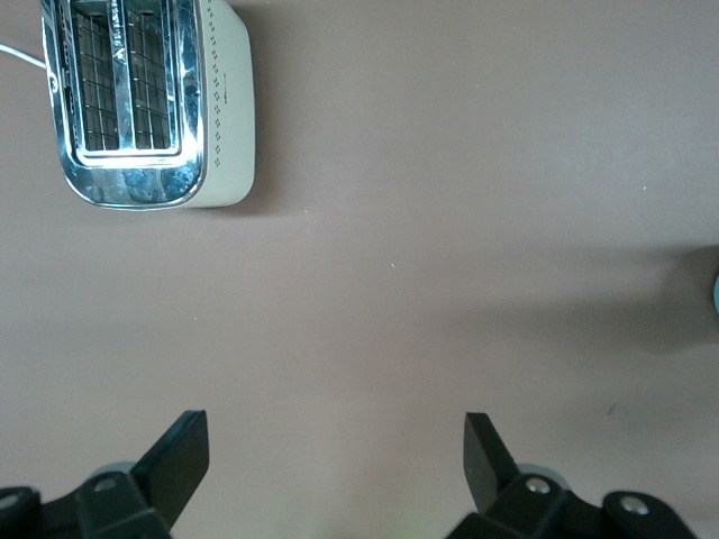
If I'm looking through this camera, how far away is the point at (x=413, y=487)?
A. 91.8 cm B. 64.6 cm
B

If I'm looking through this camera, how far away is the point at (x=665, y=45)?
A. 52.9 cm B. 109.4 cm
A

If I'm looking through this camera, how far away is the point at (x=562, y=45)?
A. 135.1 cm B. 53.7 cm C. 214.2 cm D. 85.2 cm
B

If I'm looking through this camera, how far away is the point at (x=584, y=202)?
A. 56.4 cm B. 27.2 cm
A

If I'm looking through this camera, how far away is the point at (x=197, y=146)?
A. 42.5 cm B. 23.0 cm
A

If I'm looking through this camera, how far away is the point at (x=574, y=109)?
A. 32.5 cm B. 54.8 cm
B

